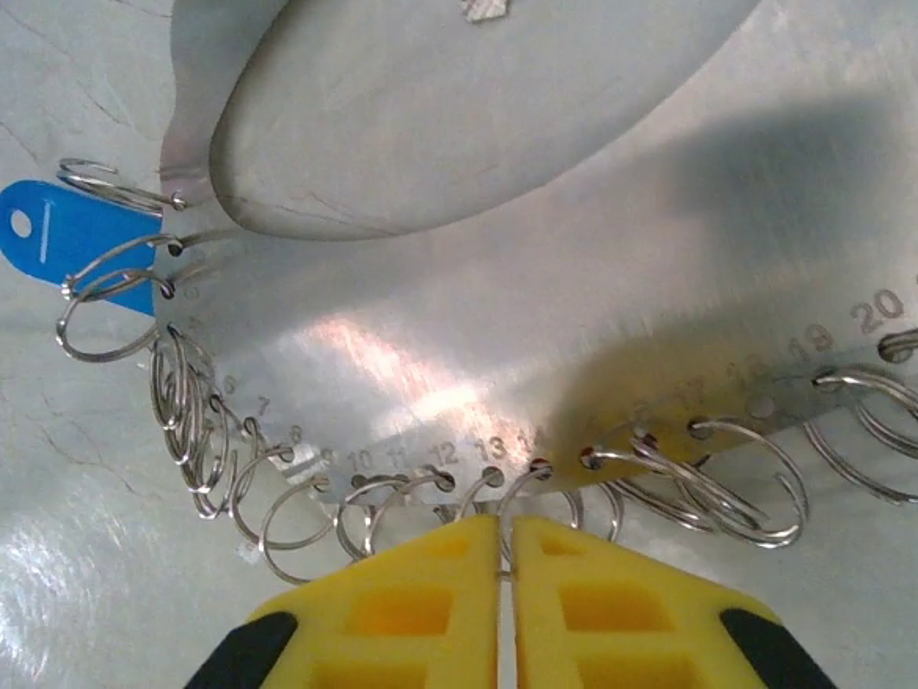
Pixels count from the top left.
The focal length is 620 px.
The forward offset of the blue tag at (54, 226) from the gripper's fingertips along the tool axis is 6 centimetres.
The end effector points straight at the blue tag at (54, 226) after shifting 10 centimetres left and 3 centimetres up.
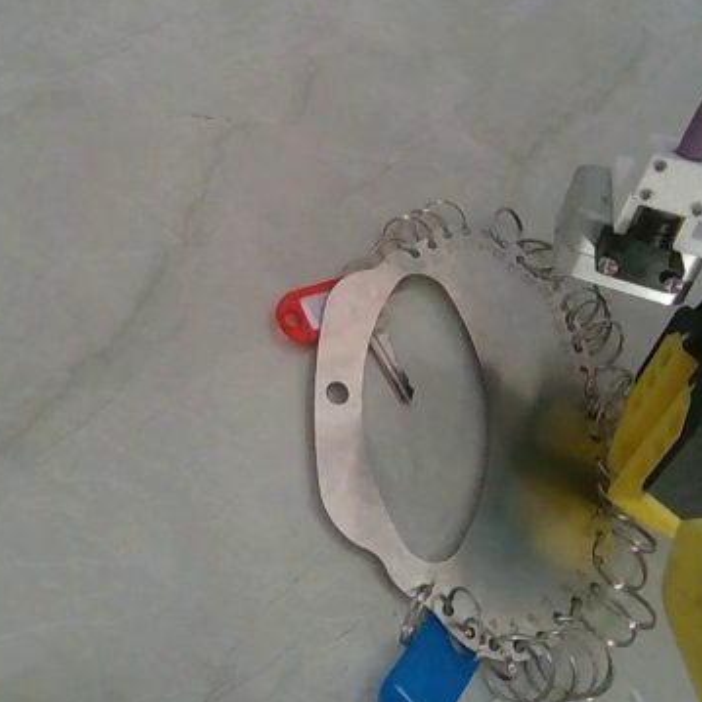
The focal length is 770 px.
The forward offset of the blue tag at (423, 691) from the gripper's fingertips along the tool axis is 9 centimetres.
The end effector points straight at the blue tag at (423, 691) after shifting 5 centimetres right and 15 centimetres down.
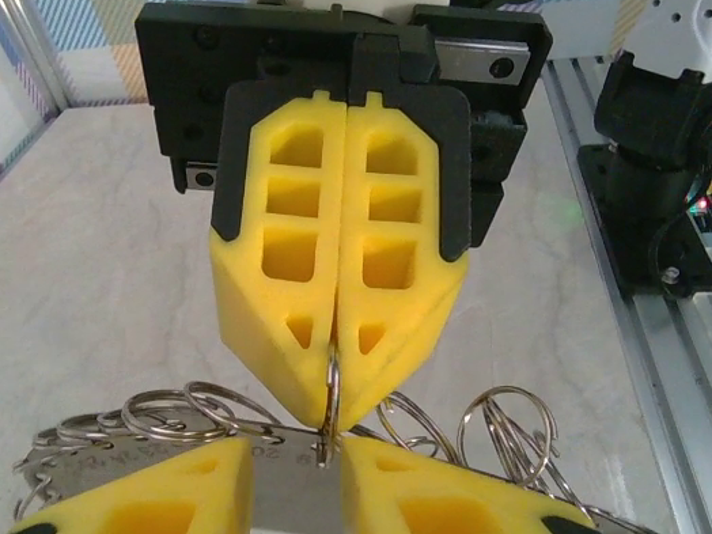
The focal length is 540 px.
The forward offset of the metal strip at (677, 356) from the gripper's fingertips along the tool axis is 24 centimetres.
